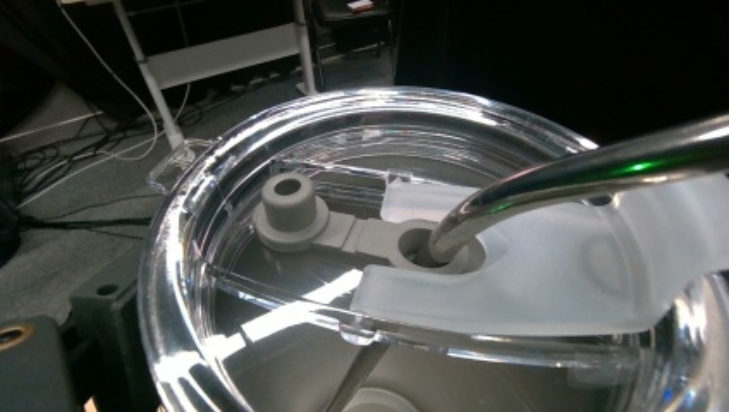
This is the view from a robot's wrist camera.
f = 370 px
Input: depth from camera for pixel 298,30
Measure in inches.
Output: 71.1 in
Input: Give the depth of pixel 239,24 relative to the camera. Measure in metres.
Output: 1.748 m
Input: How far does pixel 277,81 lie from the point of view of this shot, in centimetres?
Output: 220.5 cm
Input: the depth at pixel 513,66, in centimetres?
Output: 109.2 cm
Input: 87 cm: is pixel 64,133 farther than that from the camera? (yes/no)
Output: yes
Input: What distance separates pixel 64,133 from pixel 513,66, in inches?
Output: 81.6 in
